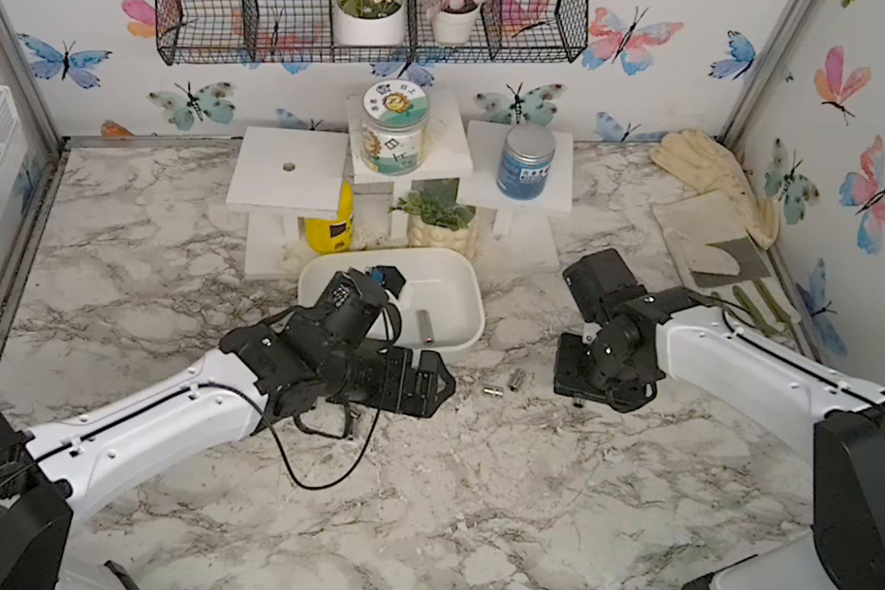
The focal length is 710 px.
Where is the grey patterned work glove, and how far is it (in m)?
(708, 235), 1.107 m
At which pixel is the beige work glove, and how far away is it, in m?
(699, 157), 1.205 m
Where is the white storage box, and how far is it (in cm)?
(442, 297), 104.4 cm
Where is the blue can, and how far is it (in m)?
(528, 151), 0.899 m
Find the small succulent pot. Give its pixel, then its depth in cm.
(433, 224), 100.0 cm
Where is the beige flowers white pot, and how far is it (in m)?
(366, 8), 0.951 m
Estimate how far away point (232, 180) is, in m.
0.972
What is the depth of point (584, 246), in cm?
109.8
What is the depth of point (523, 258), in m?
1.067
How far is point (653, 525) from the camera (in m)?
0.842
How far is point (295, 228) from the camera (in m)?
1.052
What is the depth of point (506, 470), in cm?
88.4
